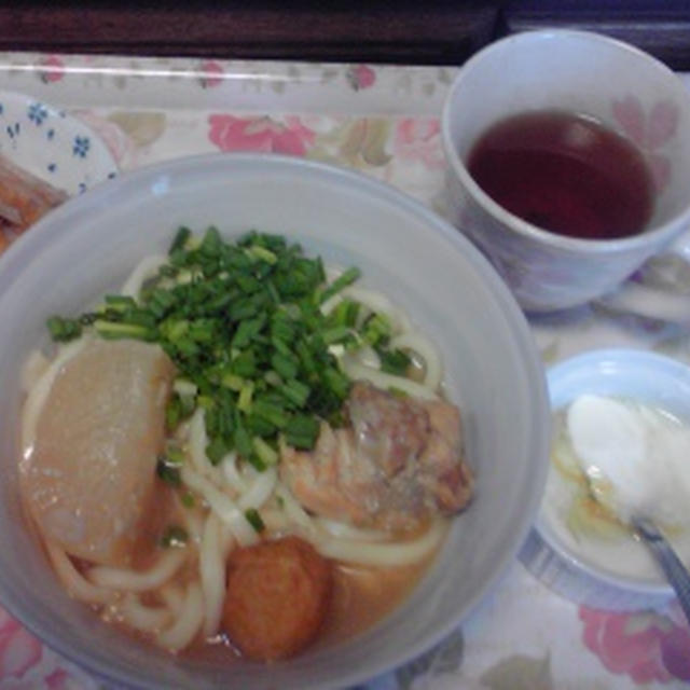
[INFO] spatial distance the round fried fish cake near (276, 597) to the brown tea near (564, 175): 18.5cm
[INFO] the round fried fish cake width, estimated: 3.8cm
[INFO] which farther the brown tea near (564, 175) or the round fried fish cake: The brown tea
